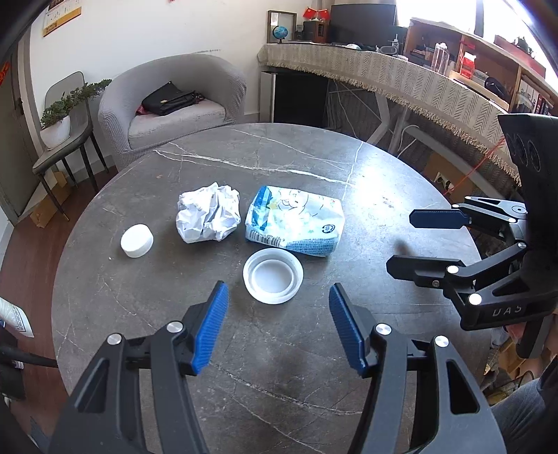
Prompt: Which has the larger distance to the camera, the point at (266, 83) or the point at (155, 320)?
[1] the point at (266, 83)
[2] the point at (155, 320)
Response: 1

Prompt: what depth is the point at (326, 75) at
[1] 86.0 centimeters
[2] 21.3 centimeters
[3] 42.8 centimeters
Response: 1

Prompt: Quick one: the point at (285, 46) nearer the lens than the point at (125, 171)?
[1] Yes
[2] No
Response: 2

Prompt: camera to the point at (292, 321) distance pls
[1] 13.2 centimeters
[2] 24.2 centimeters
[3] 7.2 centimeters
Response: 1

